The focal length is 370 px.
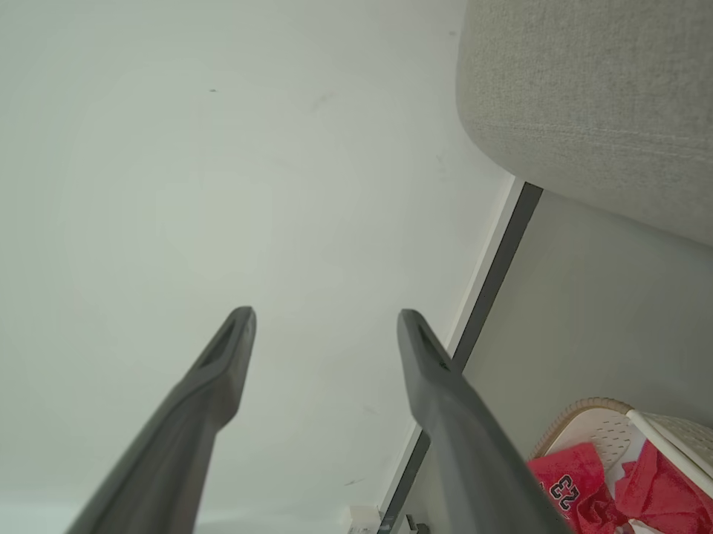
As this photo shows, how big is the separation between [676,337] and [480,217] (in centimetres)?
35.6

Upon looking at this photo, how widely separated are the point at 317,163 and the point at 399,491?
919 millimetres

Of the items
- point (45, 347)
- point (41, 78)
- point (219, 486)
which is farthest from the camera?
point (219, 486)

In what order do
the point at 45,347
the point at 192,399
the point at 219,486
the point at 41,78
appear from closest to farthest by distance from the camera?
the point at 192,399
the point at 41,78
the point at 45,347
the point at 219,486

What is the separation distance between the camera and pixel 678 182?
7.33 inches

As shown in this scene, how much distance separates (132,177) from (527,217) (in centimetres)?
70.4

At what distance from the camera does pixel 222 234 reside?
24.78 inches

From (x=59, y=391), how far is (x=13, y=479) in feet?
1.095

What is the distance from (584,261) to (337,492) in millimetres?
855

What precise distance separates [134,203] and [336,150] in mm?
343

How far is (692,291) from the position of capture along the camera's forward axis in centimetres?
44.3

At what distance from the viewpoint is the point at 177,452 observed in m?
0.063

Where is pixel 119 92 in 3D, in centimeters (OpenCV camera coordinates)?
(-34.5, -25.6, 51.7)

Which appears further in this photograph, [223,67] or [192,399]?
[223,67]

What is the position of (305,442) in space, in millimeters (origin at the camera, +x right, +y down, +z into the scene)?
(-128, 439, 872)

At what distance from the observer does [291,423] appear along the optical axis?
2.743ft

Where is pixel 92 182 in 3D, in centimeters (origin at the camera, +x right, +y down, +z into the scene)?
(-42.0, -13.6, 55.3)

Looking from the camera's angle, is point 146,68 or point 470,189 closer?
point 146,68

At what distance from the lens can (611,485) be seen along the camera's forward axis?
424mm

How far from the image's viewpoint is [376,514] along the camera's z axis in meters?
1.008

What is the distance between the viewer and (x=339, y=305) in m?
0.732

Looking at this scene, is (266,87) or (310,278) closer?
(266,87)

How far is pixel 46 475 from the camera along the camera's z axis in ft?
2.487
